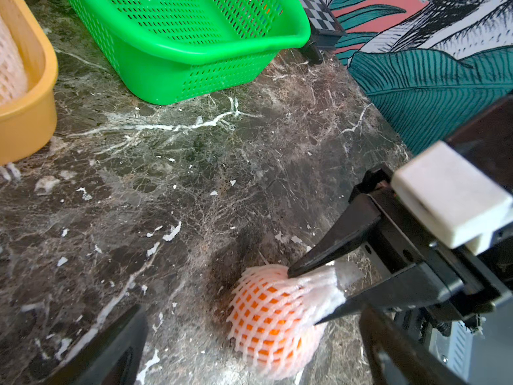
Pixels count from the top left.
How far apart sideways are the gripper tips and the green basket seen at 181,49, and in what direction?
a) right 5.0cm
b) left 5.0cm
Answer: b)
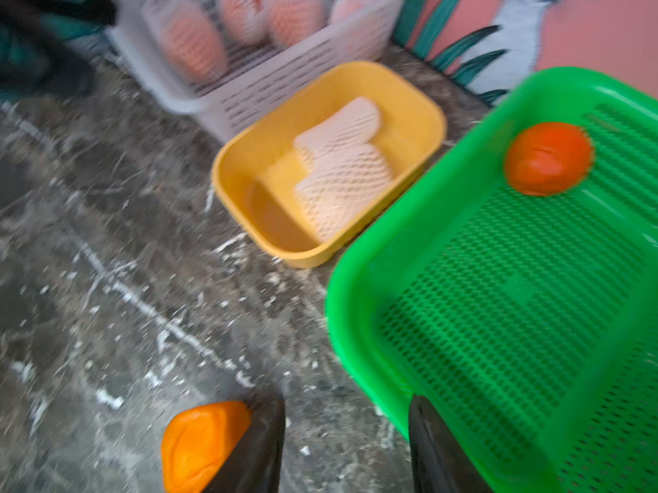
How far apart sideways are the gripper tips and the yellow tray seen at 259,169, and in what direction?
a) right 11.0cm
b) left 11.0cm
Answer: b)
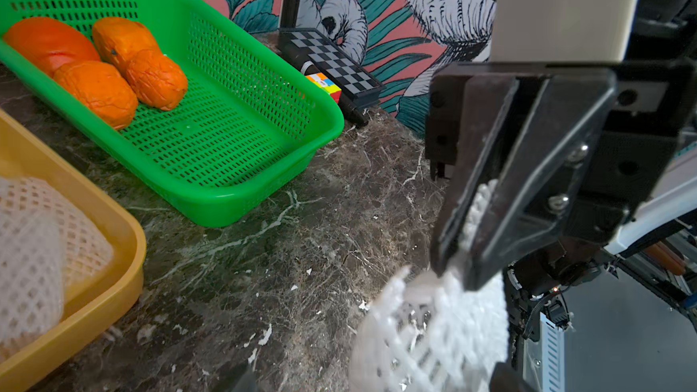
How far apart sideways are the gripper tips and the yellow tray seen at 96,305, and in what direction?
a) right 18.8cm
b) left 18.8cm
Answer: b)
